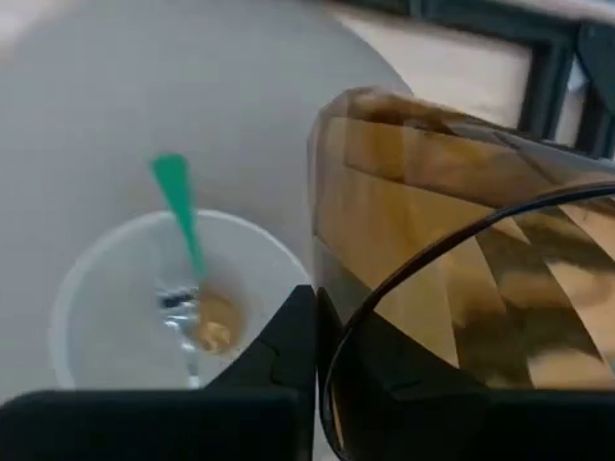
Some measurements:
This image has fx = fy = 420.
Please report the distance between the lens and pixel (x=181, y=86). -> Around 275 mm.
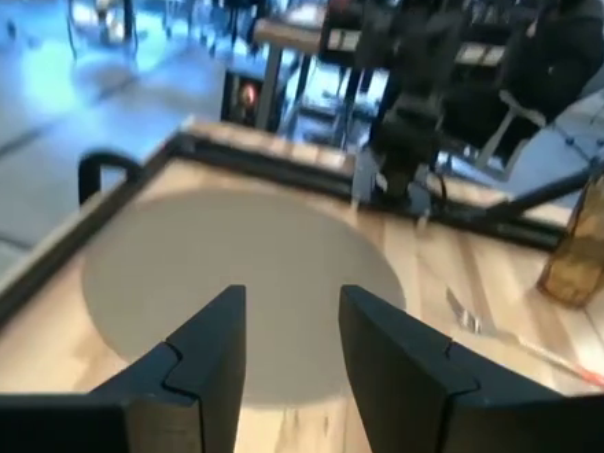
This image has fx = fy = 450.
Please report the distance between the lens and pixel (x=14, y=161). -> Around 2174 mm.
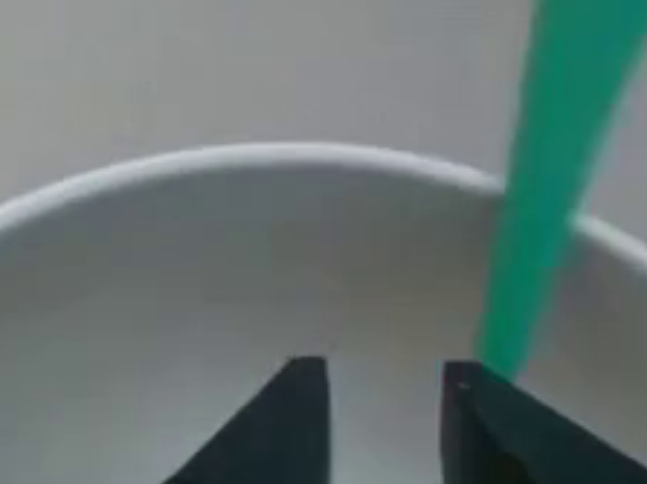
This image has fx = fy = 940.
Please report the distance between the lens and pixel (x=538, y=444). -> Around 83 mm.
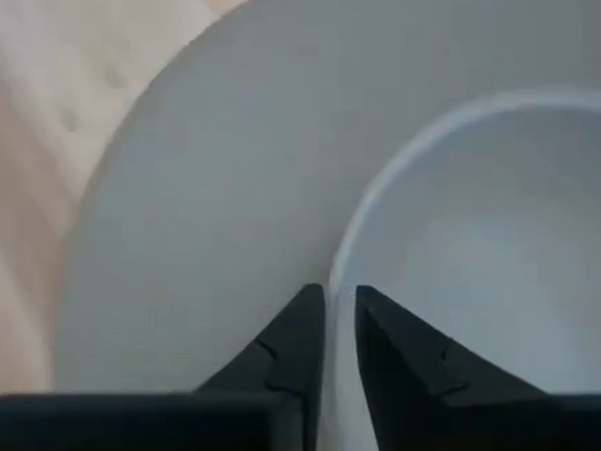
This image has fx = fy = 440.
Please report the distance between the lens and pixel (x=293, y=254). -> Around 186 mm.
